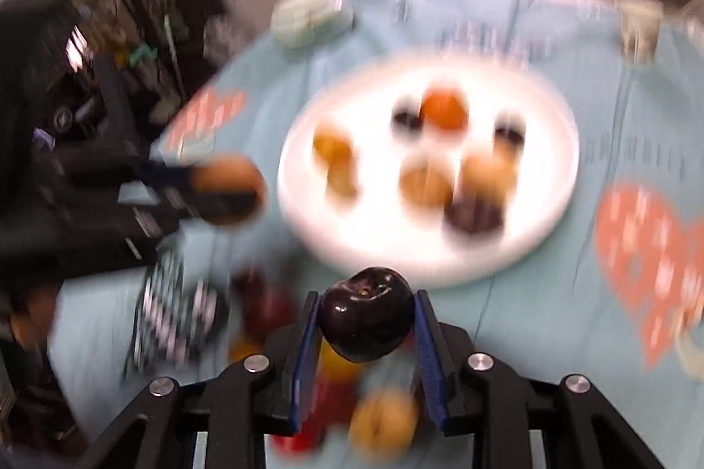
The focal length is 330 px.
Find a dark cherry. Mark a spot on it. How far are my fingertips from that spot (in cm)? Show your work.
Where the fingertips would meet: pixel (372, 308), depth ≈ 12.9 cm
Dark cherry: pixel (366, 313), depth ≈ 10.4 cm
Forward = object depth - fingertip depth = 10.4 - 12.9 = -2.5 cm
Right of the fingertips ≈ -0.2 cm
Down from the fingertips ≈ -0.5 cm
Straight-line distance = √(forward² + right² + down²) = √((-2.5)² + (-0.2)² + (-0.5)²) = 2.6 cm
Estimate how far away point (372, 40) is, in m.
0.44
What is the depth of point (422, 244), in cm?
23.3
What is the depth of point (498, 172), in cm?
21.7
